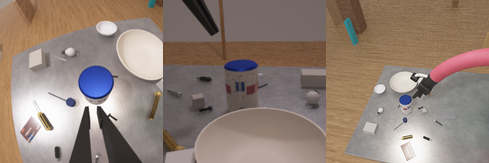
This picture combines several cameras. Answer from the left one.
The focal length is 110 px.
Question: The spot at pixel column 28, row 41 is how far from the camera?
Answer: about 154.6 cm

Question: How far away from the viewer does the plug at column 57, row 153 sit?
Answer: about 25.6 cm

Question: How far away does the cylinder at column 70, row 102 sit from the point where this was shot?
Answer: about 29.4 cm

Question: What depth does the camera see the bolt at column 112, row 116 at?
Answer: about 27.6 cm

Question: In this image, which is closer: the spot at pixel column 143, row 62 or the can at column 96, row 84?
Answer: the can at column 96, row 84

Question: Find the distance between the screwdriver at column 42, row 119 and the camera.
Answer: about 29.2 cm

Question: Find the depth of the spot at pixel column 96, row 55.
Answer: about 35.6 cm

